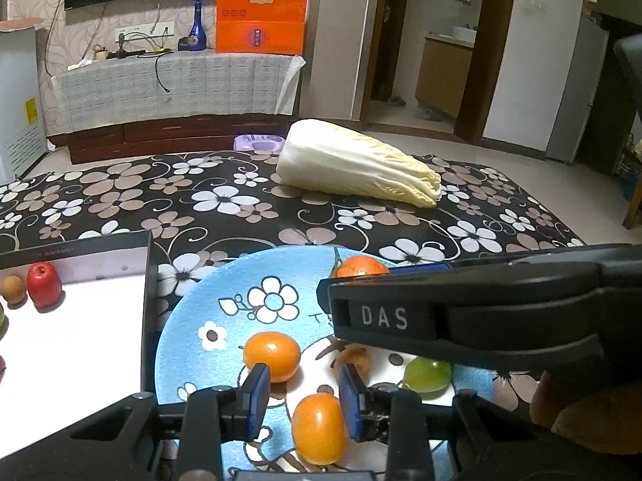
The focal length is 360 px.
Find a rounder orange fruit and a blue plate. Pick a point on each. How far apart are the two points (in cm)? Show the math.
Rounder orange fruit: at (277, 350), depth: about 20.7 cm
Blue plate: at (266, 289), depth: about 27.3 cm
Offset in the image plane: about 3.8 cm
Depth offset = 27.3 - 20.7 = 6.6 cm
Straight-line distance = sqrt(offset in the image plane^2 + depth offset^2) = sqrt(3.8^2 + 6.6^2) = 7.6 cm
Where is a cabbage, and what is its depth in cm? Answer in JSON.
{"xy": [323, 156], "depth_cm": 38.5}
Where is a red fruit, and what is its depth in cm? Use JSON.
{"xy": [44, 285], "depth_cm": 23.2}
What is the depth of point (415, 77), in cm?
301.0
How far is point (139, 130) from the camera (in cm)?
151.4
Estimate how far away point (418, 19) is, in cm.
257.9
